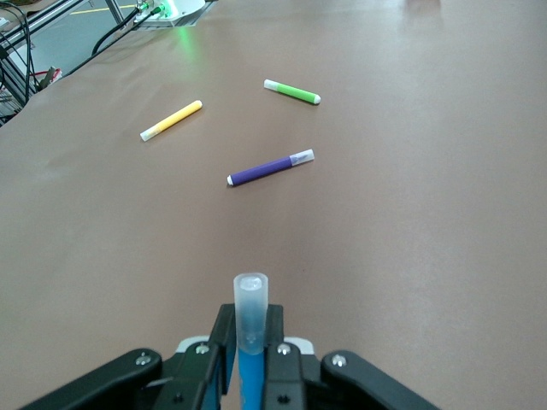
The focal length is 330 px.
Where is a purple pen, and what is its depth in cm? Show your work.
Position in the image: (238, 178)
Opposite edges: (227, 182), (312, 153)
Apparent span = √((312 − 227)² + (182 − 153)²) = 90 px
True span ≈ 13.2 cm
Depth = focal length × true span / apparent span = 330 × 13.2 / 90 = 48.4 cm
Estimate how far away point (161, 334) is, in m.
0.357
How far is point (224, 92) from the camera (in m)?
0.670
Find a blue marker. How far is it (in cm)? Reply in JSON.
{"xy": [249, 285], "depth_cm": 14.4}
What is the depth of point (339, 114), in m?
0.559
